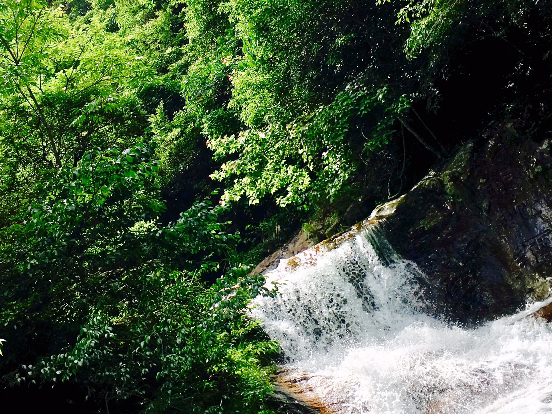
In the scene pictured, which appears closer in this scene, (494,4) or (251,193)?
(494,4)

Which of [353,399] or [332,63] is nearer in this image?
[353,399]

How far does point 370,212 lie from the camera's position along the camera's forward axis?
15.3 metres

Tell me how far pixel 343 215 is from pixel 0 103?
899 centimetres

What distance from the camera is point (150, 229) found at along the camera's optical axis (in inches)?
257

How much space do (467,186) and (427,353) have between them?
3.58 metres

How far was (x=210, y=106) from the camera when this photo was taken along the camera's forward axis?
60.8ft

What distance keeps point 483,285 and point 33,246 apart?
8668 millimetres

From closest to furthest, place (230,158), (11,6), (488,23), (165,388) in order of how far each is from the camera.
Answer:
(165,388)
(11,6)
(488,23)
(230,158)

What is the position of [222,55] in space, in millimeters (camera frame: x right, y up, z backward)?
(-1712, 4902, -17776)

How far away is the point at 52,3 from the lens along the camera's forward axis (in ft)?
44.2

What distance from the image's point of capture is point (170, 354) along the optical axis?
5.93 metres

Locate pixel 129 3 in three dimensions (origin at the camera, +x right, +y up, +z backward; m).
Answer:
(-6.51, 9.02, -24.19)

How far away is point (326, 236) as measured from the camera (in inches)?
602

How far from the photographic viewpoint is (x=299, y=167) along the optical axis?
14.4m

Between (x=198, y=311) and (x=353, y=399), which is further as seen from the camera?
(x=353, y=399)

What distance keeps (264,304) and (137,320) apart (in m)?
6.55

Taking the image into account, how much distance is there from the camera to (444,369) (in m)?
9.69

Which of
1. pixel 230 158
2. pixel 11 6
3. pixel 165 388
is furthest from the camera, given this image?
pixel 230 158

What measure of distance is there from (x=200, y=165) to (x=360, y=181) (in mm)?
7535

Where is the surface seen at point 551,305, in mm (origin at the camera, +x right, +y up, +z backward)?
(4684, -1659, -9919)

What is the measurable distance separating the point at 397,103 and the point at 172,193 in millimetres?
10389

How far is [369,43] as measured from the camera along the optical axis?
13.7m
